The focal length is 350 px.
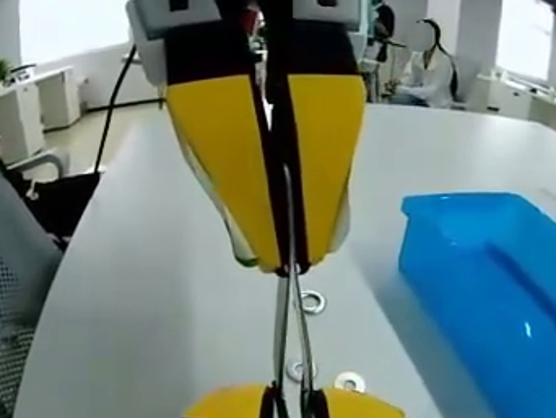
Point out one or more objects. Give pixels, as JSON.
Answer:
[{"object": "tweezers", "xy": [280, 337]}]

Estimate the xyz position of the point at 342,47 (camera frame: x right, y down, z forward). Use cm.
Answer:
(1.7, -4.5, 8.7)

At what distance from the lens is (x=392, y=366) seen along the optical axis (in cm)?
16.1

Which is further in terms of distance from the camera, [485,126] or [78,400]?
[485,126]

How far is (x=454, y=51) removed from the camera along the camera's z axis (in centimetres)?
342.3

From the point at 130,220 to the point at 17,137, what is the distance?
325.9 cm

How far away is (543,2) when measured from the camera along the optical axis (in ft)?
11.60

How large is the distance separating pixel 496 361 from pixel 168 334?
17.6 centimetres

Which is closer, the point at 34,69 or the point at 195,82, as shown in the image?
the point at 195,82

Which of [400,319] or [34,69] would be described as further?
[34,69]

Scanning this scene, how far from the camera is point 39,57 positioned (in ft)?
11.21

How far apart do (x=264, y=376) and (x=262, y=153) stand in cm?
12.5

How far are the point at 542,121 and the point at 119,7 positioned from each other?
4.74 m

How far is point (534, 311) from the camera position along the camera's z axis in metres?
0.18

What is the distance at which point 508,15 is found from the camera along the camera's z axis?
3607 mm

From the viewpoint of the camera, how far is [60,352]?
0.16 meters

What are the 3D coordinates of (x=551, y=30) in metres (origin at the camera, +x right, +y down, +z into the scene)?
(4.388, -3.074, 3.721)

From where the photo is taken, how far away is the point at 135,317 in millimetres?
188
